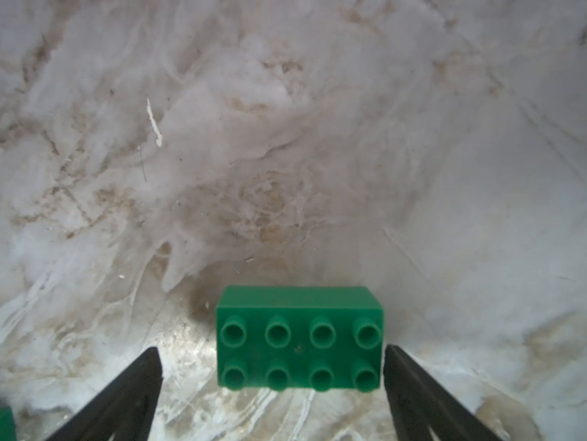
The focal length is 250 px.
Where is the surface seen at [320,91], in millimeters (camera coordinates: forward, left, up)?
(102, -10, 49)

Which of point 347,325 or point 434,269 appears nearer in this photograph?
point 347,325

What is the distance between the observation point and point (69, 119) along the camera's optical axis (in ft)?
0.315

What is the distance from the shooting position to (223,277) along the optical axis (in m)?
0.109

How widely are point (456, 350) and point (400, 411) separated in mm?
50

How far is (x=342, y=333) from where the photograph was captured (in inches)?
3.51

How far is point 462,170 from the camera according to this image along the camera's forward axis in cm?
10.9

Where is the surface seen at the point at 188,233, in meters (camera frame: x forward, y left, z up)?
(0.105, 0.046, -0.005)

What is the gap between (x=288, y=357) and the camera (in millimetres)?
91

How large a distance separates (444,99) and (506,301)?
0.285ft

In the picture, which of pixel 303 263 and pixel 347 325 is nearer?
pixel 347 325

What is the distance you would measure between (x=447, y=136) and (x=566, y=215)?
61 mm

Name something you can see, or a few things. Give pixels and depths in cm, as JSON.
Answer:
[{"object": "large dark green brick", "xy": [298, 340], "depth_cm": 9.0}]

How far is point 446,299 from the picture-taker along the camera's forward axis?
0.116 metres

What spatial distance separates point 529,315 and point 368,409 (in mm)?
83

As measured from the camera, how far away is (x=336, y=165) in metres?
0.106

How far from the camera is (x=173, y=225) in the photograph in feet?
0.343
